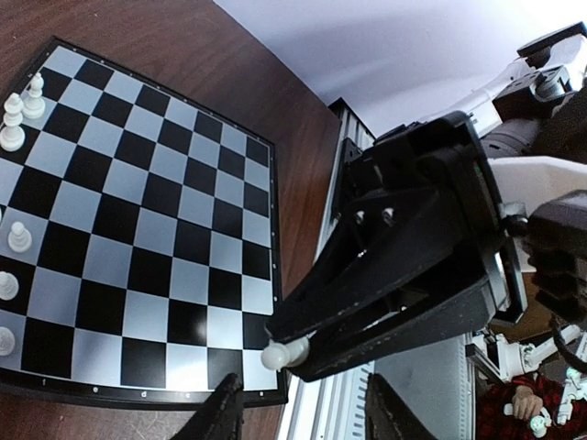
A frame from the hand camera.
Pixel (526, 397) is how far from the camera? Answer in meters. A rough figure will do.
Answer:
0.58 meters.
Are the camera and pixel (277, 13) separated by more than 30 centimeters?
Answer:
Yes.
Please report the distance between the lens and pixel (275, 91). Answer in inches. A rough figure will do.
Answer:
17 inches.
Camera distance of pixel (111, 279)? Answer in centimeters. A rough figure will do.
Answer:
17 centimeters.
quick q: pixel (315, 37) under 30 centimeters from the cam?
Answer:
No.
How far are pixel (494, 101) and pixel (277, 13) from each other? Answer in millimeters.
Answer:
441 millimeters.
